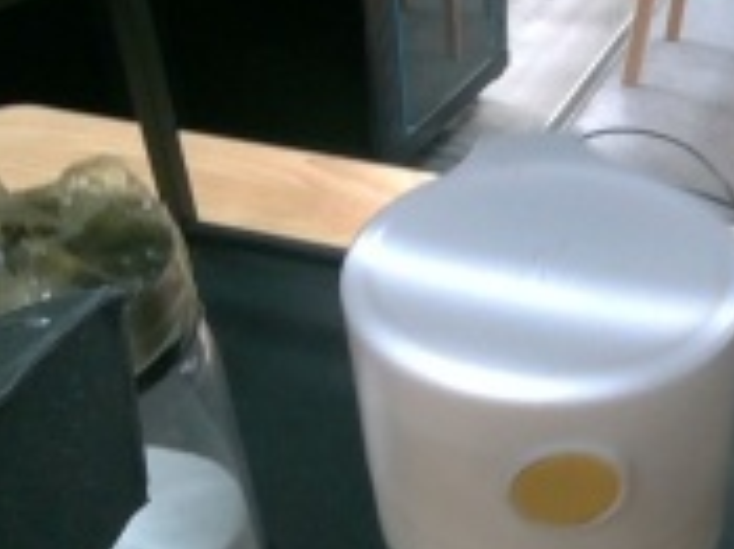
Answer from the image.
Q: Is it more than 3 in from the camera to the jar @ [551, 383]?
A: yes
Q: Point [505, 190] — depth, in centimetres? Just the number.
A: 14.6
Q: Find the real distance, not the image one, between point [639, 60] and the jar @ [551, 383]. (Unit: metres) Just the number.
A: 2.122
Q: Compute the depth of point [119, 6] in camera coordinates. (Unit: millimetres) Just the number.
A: 333
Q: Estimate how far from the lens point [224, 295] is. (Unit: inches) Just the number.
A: 13.9
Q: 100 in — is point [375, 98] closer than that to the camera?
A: yes
